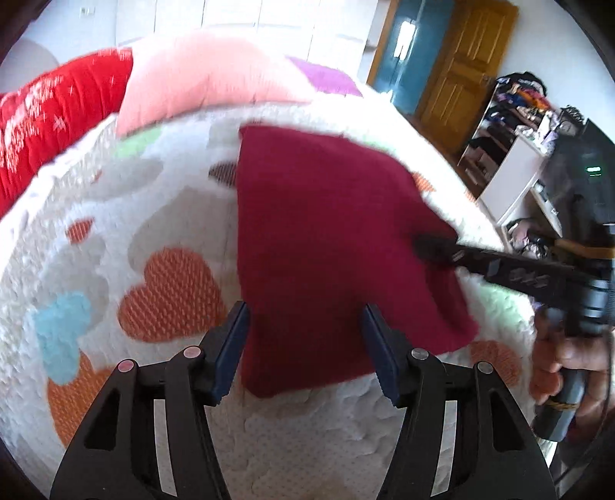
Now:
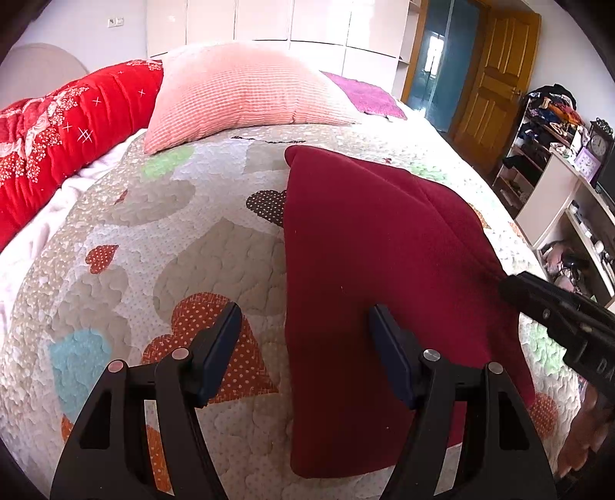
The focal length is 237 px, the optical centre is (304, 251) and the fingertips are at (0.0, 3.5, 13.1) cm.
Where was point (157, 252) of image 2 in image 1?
[131, 219]
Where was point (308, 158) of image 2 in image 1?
[262, 133]
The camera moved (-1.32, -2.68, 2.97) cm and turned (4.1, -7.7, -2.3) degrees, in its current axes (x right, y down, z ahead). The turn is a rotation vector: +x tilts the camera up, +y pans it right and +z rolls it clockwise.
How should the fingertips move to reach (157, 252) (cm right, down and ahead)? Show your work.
Match in image 1: (131, 219)
Lens distortion: too large to triangulate
Estimated depth ≈ 19.6 cm
Right of the camera ≈ -14.0 cm
Down from the camera ≈ 0.1 cm
Offset = (right, down, depth) - fingertips = (-14.0, 0.1, 19.6) - (0.0, 3.5, 13.1) = (-14.0, -3.4, 6.5) cm
Would the fingertips close on that exact spot? no
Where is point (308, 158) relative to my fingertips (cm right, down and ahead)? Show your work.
Match in image 1: (262, 133)
Lens distortion: too large to triangulate
Estimated depth ≈ 20.5 cm
Right of the camera ≈ 0.4 cm
Down from the camera ≈ -8.5 cm
Offset = (right, down, depth) - fingertips = (0.4, -8.5, 20.5) - (0.0, 3.5, 13.1) = (0.4, -12.0, 7.4) cm
Would the fingertips close on that exact spot? no
